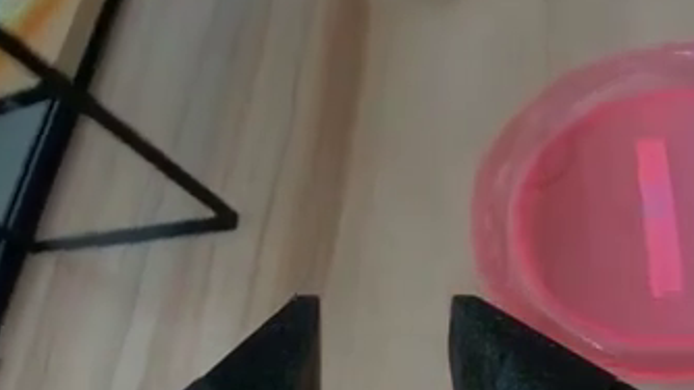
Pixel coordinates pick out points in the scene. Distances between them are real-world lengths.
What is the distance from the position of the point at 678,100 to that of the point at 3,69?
0.324 m

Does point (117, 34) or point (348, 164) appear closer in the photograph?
point (348, 164)

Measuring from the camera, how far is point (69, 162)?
21.23 inches

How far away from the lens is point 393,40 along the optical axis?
426 mm

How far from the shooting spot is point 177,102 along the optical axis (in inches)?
19.96

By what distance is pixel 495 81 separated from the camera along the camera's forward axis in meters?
0.371

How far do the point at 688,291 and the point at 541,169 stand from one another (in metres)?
0.089

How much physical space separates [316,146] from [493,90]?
0.364ft

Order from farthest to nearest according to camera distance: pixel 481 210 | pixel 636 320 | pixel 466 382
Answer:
pixel 481 210 → pixel 636 320 → pixel 466 382

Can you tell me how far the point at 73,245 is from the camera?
0.482 metres

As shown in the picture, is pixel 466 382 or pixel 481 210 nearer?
pixel 466 382

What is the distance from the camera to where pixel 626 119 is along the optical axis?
322mm

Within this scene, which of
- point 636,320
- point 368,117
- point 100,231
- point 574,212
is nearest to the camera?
point 636,320

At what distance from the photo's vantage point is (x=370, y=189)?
1.239 feet

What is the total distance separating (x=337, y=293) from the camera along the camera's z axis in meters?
0.354

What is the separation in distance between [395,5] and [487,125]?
0.126 meters

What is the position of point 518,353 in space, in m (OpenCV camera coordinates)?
(0.021, 0.019, 0.082)

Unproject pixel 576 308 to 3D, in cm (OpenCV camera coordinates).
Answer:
(9.9, 4.9, 29.0)

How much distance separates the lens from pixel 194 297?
402 millimetres

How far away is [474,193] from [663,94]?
0.326 ft

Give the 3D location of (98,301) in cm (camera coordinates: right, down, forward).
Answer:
(-16.5, 7.1, 44.0)

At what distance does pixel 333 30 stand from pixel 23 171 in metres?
0.273

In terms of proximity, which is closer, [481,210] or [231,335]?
[481,210]
